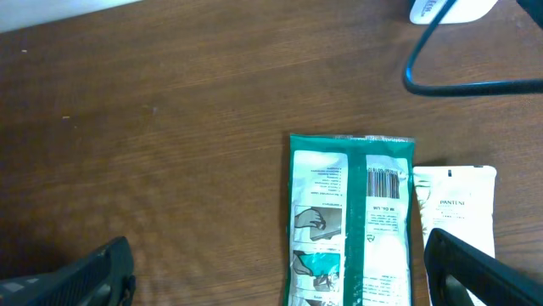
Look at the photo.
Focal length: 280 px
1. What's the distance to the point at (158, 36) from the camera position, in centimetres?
Roughly 38.5 cm.
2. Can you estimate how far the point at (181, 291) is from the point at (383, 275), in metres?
Roughly 0.225 m.
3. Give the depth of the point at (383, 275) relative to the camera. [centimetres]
Roughly 28.6 cm.
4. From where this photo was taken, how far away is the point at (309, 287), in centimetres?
Roughly 28.9 cm.
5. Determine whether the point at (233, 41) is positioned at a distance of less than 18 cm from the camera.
No.
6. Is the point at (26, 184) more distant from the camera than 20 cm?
Yes.
